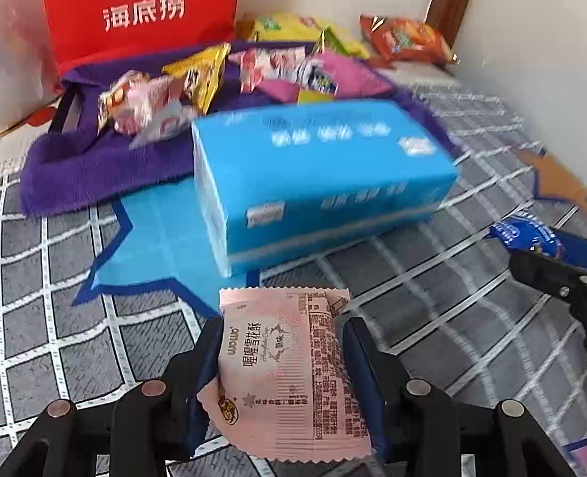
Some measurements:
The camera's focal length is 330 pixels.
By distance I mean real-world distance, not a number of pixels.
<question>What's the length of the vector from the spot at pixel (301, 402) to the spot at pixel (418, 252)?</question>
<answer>15.7 centimeters</answer>
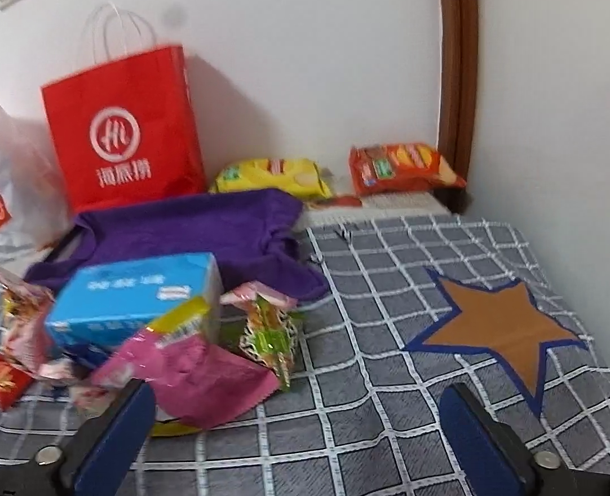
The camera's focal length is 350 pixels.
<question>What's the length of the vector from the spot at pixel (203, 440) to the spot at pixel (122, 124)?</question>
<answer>45.1 centimeters</answer>
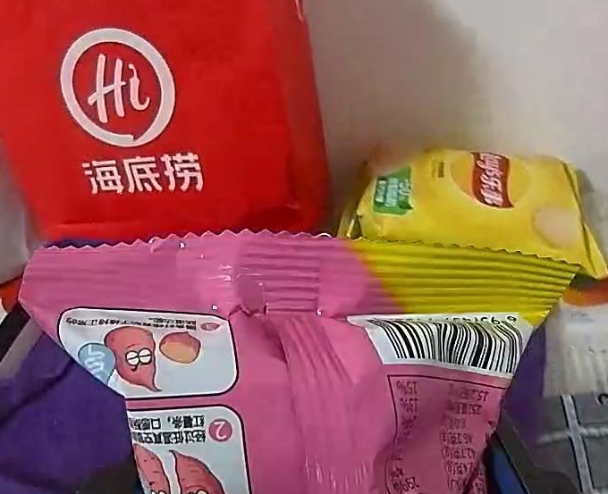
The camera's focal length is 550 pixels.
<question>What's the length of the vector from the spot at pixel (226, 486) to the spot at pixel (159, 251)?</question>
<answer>4.1 centimeters</answer>
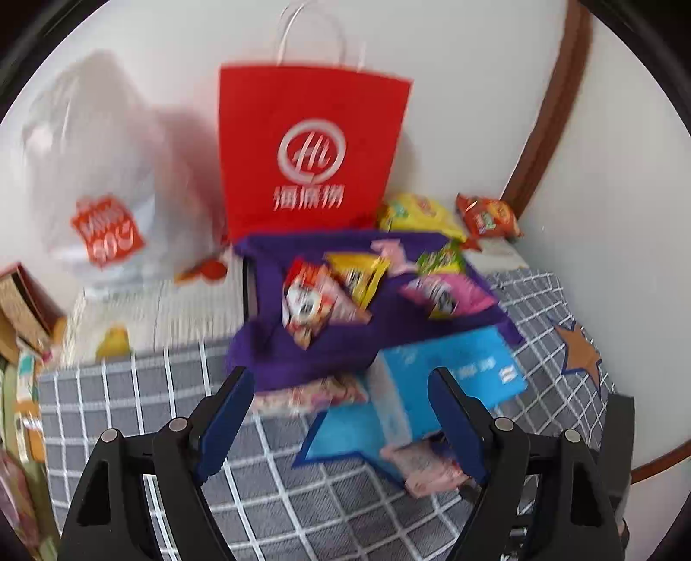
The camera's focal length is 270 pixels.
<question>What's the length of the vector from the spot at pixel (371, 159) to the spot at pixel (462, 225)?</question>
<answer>33.6 centimeters</answer>
